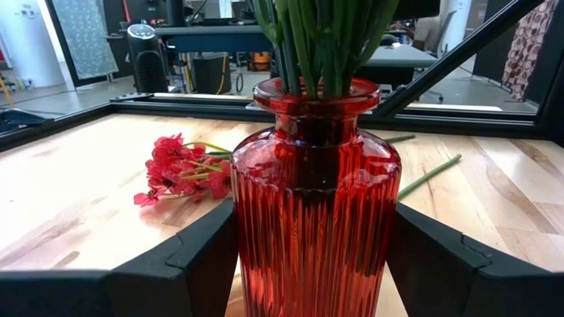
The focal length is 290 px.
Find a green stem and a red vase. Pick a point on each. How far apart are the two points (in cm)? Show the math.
Green stem: pixel (453, 161), depth ≈ 32.7 cm
Red vase: pixel (315, 172), depth ≈ 7.6 cm
Gap across the image ≈ 18.7 cm
Depth gap = 32.7 - 7.6 = 25.1 cm
Distance = √(gap across the image² + depth gap²) = √(18.7² + 25.1²) = 31.3 cm
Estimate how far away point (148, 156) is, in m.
0.365
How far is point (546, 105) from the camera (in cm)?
37.3
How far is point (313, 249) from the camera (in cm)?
7.9
